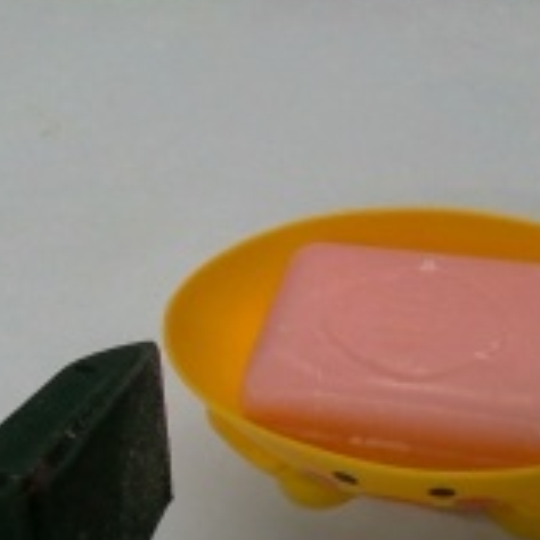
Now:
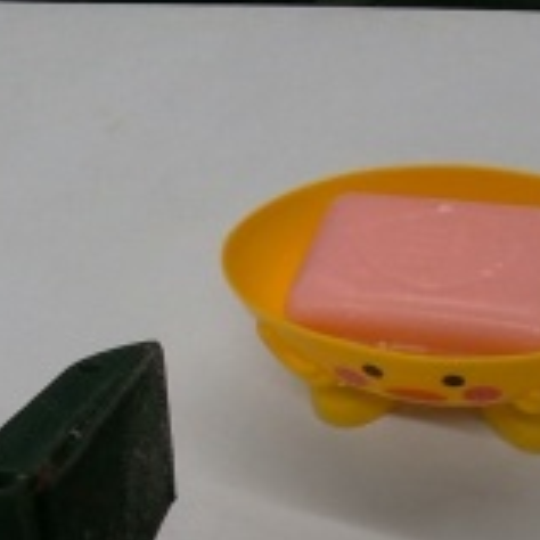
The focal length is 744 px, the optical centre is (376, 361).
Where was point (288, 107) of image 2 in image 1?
[248, 110]
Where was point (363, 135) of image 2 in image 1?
[333, 144]
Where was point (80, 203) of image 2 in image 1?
[13, 225]
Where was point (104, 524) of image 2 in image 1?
on the gripper
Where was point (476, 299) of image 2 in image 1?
[468, 389]
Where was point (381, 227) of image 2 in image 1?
[352, 291]
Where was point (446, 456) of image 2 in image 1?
out of view
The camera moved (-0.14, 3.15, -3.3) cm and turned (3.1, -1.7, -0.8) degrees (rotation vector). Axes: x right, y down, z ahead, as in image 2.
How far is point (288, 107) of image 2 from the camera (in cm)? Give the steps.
Same point in image 1: (248, 110)
Lens distortion: small
Without the rotation = (248, 110) rotated by (-3.1, 1.7, 0.8) degrees = (276, 154)
Disparity in y = 154 - 107 = 47 px
Pixels from centre = 154 - 361 = -207 px
Depth = (focal length * move down - pixels from centre * move ahead) / disparity = (744 * 3.15 - (-207) * (-3.3)) / 47 = (2343.6 - 683.1) / 47 = 1660.5 / 47 = 35.3 cm
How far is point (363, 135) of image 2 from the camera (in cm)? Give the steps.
Same point in image 1: (333, 144)
Lens distortion: small
Without the rotation = (333, 144) rotated by (-3.1, 1.7, 0.8) degrees = (358, 187)
Disparity in y = 187 - 135 = 52 px
Pixels from centre = 187 - 361 = -174 px
Depth = (focal length * move down - pixels from centre * move ahead) / disparity = (744 * 3.15 - (-174) * (-3.3)) / 52 = (2343.6 - 574.2) / 52 = 1769.4 / 52 = 34.0 cm
